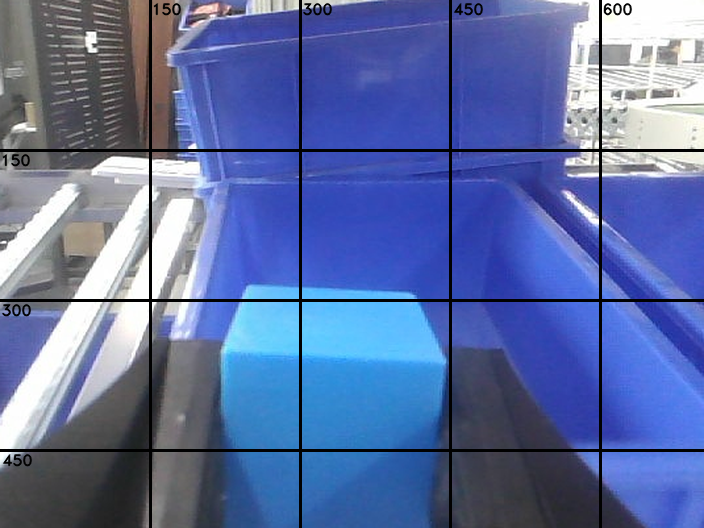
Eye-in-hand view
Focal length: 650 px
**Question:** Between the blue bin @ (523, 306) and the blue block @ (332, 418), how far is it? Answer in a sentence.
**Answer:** The distance of the blue block @ (332, 418) from the blue bin @ (523, 306) is about 64.6 centimeters.

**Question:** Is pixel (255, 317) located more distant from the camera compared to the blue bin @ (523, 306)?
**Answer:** No.

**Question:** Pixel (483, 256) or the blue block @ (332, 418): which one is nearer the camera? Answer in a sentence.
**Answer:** The nearer to the camera, of pixel (483, 256) and the blue block @ (332, 418), is the blue block @ (332, 418).

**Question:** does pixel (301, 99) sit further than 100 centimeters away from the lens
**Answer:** No.

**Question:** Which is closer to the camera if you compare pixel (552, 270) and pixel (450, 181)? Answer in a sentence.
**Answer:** Depth-wise, of pixel (552, 270) and pixel (450, 181), the nearer is pixel (552, 270).

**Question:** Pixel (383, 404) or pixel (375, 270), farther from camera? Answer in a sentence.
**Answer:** Measured from the camera, the farther of pixel (383, 404) and pixel (375, 270) is pixel (375, 270).

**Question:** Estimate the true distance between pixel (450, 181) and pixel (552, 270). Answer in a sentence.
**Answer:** Going straight from pixel (450, 181) to pixel (552, 270) covers 16.9 centimeters.

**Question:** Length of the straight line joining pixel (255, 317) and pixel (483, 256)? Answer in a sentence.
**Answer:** The distance of pixel (255, 317) from pixel (483, 256) is about 70.0 centimeters.

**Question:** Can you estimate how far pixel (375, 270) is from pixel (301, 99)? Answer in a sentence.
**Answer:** The real-world distance between pixel (301, 99) and pixel (375, 270) is approximately 21.9 centimeters.

